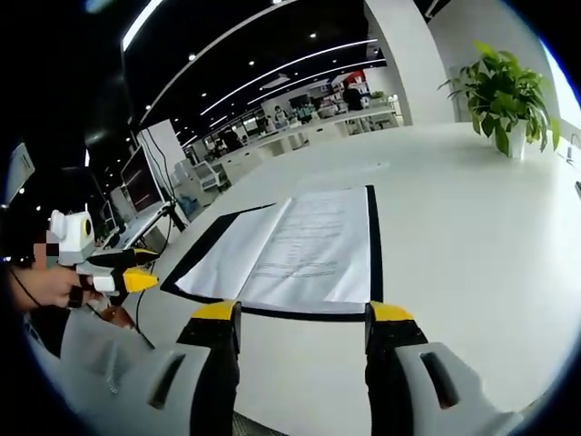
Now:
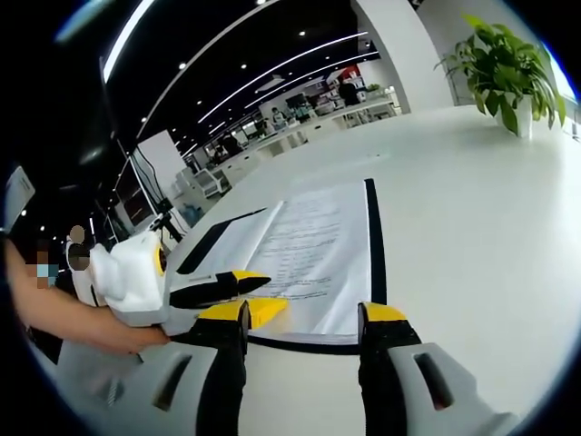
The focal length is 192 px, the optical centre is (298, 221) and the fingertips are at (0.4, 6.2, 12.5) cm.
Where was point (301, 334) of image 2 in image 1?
[310, 305]
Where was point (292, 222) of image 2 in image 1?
[301, 217]
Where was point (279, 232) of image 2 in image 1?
[289, 223]
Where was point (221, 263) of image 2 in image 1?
[234, 250]
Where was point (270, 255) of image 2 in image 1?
[282, 242]
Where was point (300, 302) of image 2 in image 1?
[311, 279]
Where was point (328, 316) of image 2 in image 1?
[335, 290]
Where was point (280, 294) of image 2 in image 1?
[293, 274]
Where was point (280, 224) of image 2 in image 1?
[290, 217]
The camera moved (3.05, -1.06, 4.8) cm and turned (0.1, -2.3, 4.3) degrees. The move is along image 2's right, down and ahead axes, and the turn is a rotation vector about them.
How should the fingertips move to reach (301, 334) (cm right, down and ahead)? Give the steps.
Match in image 1: (310, 305)
Lens distortion: too large to triangulate
Estimated depth ~ 15.5 cm
Right of the camera ~ 0.3 cm
Down from the camera ~ 10.4 cm
Offset = (right, down, depth) - fingertips = (0.3, 10.4, 15.5) - (0.4, 6.2, 12.5) = (-0.1, 4.2, 3.0) cm
Between the fingers? no
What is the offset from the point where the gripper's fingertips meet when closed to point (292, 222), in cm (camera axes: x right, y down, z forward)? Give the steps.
Match in image 1: (301, 217)
Lens distortion: small
With the camera's turn undone = (301, 217) rotated by (-0.1, 2.3, -4.3) degrees = (308, 217)
Disparity in x = 308 - 292 = 16 px
Pixels from centre = 308 - 298 = 10 px
Depth = (focal length * move right - pixels from centre * move ahead) / disparity = (192 * 3.05 - 10 * 4.8) / 16 = (585.6 - 48) / 16 = 537.6 / 16 = 33.6 cm
Right of the camera = (x - centre x) * depth / focal length = (292 - 298) * 33.6 / 192 = -1.1 cm
Down from the camera = (y - centre y) * depth / focal length = (222 - 221) * 33.6 / 192 = 0.2 cm
Offset = (right, down, depth) - fingertips = (-1.1, 0.2, 33.6) - (0.4, 6.2, 12.5) = (-1.5, -6.0, 21.1) cm
Between the fingers? no
